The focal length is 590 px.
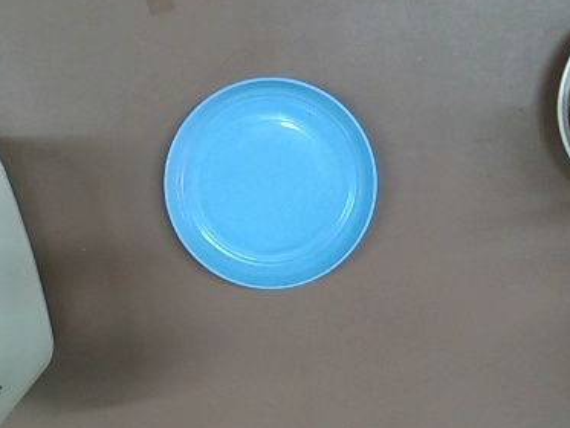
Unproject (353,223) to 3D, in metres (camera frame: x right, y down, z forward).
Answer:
(0.066, 0.010, 0.574)

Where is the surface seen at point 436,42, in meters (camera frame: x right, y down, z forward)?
(0.142, -0.161, 0.566)

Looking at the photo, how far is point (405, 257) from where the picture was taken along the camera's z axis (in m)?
0.599

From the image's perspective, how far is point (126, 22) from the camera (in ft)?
1.786

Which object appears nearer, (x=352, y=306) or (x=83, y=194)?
(x=83, y=194)

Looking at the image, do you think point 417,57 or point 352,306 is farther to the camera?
point 352,306

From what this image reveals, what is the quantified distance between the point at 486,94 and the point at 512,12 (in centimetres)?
7.7

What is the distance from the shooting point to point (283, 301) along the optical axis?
1.964 feet

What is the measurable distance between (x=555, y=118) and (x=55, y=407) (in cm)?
58.2

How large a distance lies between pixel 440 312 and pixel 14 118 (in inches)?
18.18

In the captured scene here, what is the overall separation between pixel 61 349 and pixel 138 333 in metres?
0.080

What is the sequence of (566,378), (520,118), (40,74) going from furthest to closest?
1. (566,378)
2. (520,118)
3. (40,74)

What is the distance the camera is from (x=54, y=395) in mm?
599

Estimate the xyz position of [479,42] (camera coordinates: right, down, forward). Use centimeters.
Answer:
(18.2, -16.2, 56.9)

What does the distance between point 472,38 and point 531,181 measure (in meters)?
0.150

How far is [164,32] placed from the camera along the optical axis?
548 mm

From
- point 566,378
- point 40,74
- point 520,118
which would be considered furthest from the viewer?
point 566,378

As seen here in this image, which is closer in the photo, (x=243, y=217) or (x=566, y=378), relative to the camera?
(x=243, y=217)

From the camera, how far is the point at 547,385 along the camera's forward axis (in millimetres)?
633

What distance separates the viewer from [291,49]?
21.99 inches

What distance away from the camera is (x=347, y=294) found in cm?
60.2

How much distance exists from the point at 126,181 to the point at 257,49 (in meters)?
0.177

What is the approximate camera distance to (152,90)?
55.6 centimetres
